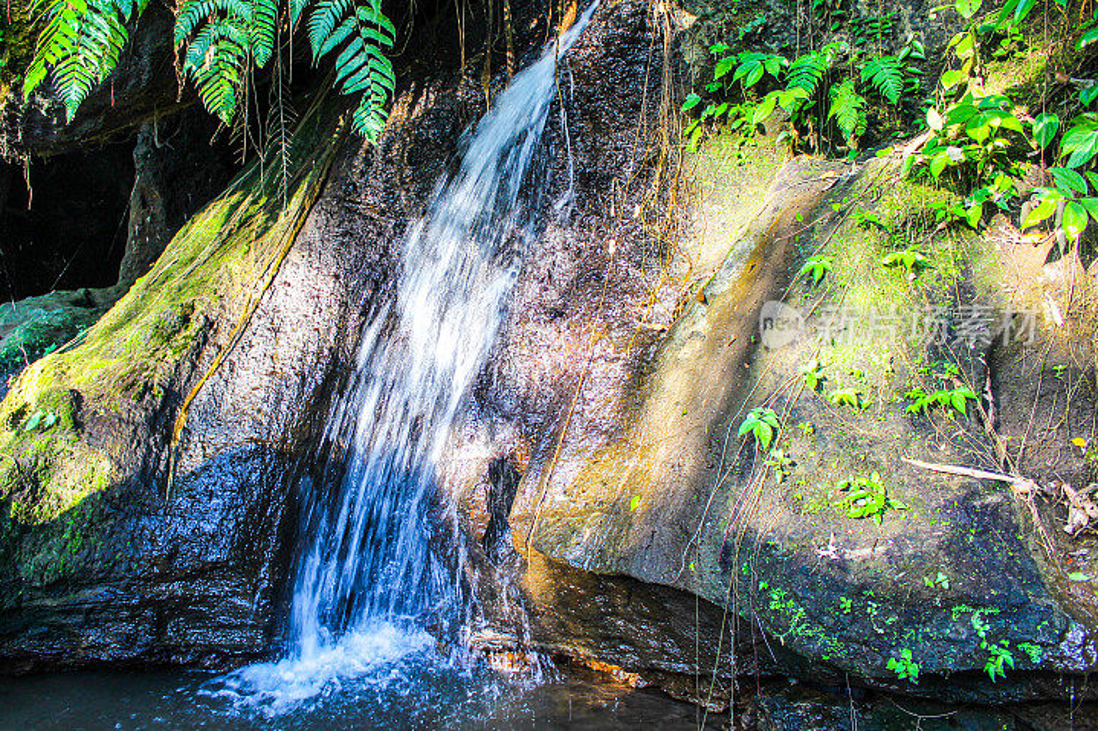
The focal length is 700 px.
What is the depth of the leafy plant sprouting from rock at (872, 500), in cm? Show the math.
Endpoints: (843, 480), (880, 522)
Actual span ≈ 20.0 cm
Apparent span = √((880 - 843)² + (522 - 480)²) = 56 px
Distance from the camera = focal length · actual span / apparent span = 700 · 20.0 / 56 = 250.0 cm
